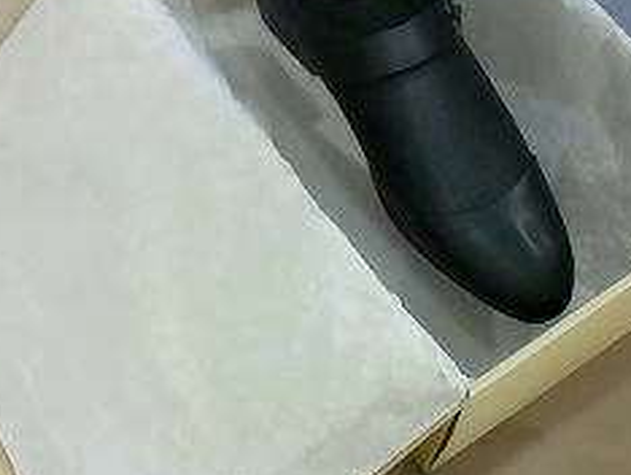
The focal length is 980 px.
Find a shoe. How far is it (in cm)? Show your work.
Location: (462, 187)
Edge pixels: (356, 139), (476, 62)
Size in the image = √((476 − 356)² + (139 − 62)²) = 143 px
True size ≈ 7.4 cm
Distance = focal length × true size ÷ size in the image = 980 × 7.4 ÷ 143 = 50.7 cm
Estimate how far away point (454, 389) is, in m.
0.403
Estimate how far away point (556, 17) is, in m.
0.545
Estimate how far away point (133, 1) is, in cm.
49.0
